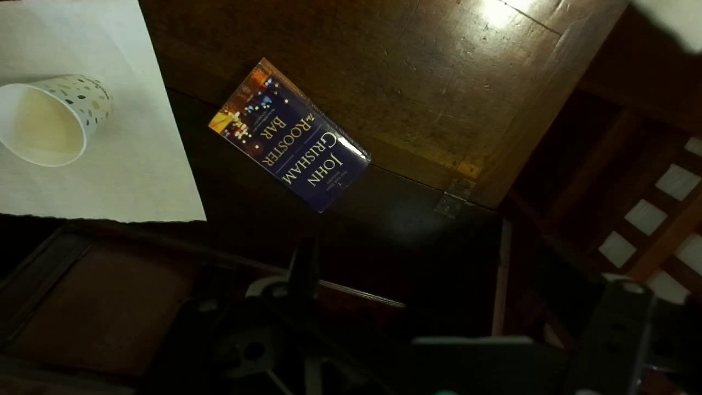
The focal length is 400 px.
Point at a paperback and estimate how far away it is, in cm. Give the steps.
Position in the image: (290, 136)
Opposite edges: (235, 90), (348, 186)
Size in pixels = √((348 - 235)² + (186 - 90)²) = 148 px
Physical size ≈ 19.3 cm
Distance from the camera = focal length × physical size / size in pixels = 400 × 19.3 / 148 = 52.2 cm
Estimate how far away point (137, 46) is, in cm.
48.2
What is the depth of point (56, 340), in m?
0.428
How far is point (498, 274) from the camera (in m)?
0.602
